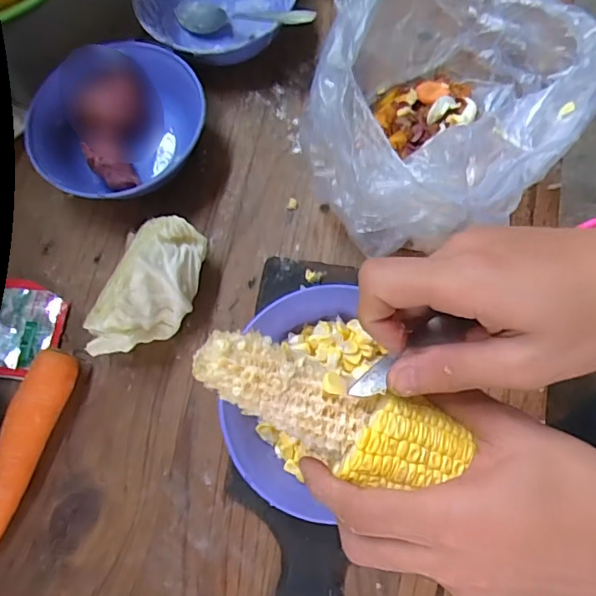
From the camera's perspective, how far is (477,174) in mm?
356

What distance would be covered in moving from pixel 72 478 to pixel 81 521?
0.103ft

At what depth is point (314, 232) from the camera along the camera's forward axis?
0.439m

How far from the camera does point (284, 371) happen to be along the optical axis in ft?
0.788

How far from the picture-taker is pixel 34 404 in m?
0.384

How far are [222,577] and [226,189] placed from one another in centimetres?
30.6

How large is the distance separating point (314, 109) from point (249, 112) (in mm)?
154

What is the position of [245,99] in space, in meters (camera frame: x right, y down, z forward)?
(-0.050, -0.189, 0.497)

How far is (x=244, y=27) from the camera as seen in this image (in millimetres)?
499

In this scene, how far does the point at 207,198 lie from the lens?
463mm

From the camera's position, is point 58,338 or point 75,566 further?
point 58,338

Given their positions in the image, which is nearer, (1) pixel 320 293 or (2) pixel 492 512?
(2) pixel 492 512

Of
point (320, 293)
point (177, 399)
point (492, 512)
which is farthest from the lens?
point (177, 399)

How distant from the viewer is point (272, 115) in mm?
483

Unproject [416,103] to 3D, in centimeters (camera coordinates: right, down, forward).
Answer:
(10.1, -16.6, 44.5)

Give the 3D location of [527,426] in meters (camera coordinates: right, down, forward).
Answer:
(0.102, 0.057, 0.233)

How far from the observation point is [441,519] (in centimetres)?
21.2

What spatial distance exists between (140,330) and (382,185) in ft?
0.664

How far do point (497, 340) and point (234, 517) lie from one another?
0.244 m

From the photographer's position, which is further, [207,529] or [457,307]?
[207,529]

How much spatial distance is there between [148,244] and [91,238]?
11.8 centimetres

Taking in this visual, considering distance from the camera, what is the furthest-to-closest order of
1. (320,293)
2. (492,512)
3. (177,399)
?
1. (177,399)
2. (320,293)
3. (492,512)

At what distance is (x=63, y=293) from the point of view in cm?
44.3
